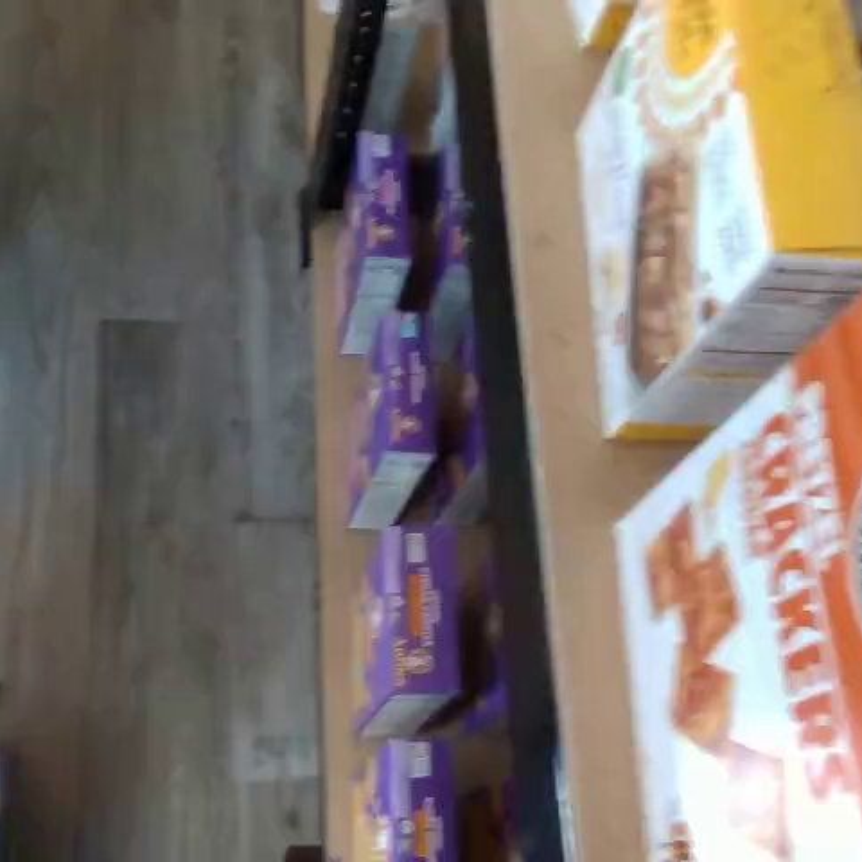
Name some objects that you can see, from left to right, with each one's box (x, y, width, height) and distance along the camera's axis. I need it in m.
purple box: [336, 131, 77, 225]; 0.986 m
purple box: [348, 312, 88, 218]; 0.923 m
purple box: [354, 742, 106, 120]; 0.804 m
purple box: [357, 526, 105, 212]; 0.863 m
purple box: [431, 144, 40, 219]; 0.981 m
purple box: [436, 320, 51, 206]; 1.009 m

